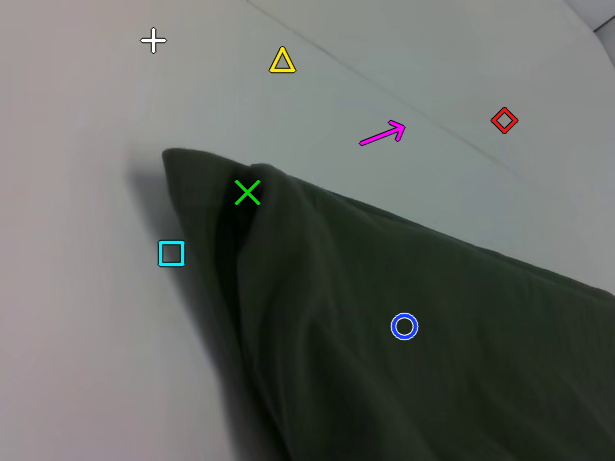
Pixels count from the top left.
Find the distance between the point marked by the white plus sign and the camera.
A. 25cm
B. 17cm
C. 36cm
A.
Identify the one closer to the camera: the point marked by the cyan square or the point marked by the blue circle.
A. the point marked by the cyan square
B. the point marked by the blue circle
A.
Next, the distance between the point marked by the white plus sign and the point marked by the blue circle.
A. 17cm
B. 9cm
A.
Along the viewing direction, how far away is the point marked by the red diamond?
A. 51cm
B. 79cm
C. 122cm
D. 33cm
A.
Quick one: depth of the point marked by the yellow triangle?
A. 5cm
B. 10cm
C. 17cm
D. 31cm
D.
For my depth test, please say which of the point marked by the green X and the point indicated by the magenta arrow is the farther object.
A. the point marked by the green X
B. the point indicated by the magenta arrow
B.
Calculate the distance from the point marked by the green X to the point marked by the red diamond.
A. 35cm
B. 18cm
A.
